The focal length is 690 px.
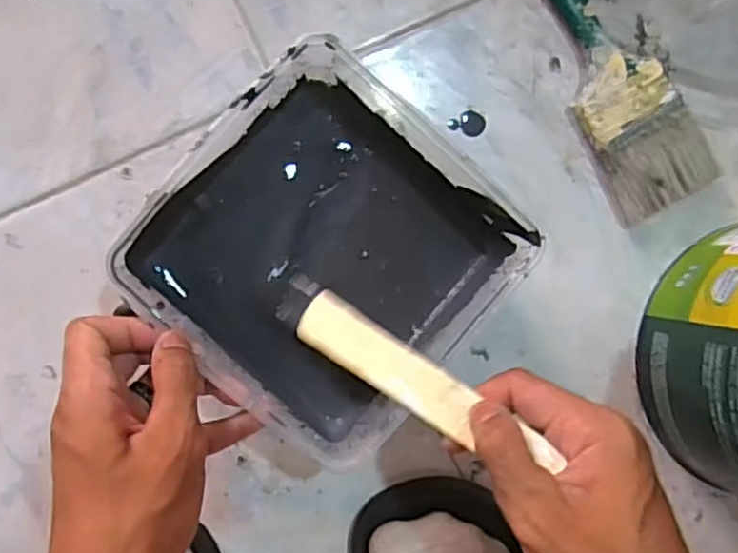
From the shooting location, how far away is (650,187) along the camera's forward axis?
0.43 meters

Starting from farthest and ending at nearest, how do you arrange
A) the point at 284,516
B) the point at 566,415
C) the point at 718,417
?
the point at 284,516 > the point at 718,417 > the point at 566,415

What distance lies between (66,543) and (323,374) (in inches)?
6.34

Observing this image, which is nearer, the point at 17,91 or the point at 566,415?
the point at 566,415

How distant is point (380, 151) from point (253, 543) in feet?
0.81

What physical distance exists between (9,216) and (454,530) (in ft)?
1.04

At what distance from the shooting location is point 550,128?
1.436 feet

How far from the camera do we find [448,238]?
1.324 ft

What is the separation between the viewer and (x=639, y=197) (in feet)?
1.41

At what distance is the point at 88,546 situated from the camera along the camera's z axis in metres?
0.26

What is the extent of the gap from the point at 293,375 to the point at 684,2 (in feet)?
1.11

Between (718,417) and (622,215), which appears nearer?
(718,417)

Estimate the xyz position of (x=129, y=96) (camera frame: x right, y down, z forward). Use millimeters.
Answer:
(-142, -106, 401)

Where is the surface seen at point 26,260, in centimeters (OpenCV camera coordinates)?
(-20.0, -0.9, 39.5)

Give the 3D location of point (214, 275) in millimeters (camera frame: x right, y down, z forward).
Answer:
(-86, -1, 383)

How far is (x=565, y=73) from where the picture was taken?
43.8 centimetres

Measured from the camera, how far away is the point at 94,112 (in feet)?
1.31

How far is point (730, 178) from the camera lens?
1.487 ft

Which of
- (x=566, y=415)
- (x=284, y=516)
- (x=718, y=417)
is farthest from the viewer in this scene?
(x=284, y=516)

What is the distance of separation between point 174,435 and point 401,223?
180mm

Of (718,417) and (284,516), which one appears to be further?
(284,516)

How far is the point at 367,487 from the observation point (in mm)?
425

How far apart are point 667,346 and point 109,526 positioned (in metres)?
0.32
